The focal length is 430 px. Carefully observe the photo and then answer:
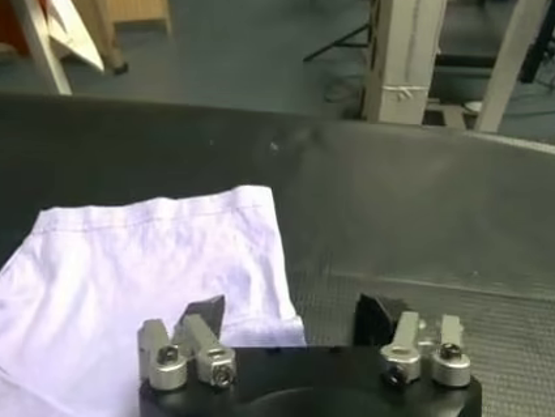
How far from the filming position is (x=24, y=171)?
1.016 ft

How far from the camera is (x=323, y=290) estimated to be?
23.2 centimetres

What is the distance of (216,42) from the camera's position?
236.3 cm

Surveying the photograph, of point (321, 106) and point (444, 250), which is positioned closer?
point (444, 250)

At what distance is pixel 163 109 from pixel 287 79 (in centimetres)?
175.8

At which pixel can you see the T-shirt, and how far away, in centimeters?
[116, 284], 23.6 centimeters

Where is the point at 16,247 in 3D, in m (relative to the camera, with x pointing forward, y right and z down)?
(0.259, -0.159, 0.024)

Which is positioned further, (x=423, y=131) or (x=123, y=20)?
(x=123, y=20)

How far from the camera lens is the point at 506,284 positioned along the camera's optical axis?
23.2 centimetres

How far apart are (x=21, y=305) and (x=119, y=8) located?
2450 millimetres

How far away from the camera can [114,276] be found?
0.239 meters

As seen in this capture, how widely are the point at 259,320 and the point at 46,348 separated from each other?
0.345 ft

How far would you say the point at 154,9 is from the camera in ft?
7.695

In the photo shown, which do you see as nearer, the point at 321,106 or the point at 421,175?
the point at 421,175

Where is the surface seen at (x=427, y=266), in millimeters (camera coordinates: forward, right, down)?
(242, 84, 32)

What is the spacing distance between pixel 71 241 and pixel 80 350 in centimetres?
7.4

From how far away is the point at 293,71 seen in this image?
6.850ft

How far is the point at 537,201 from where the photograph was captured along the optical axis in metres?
0.273
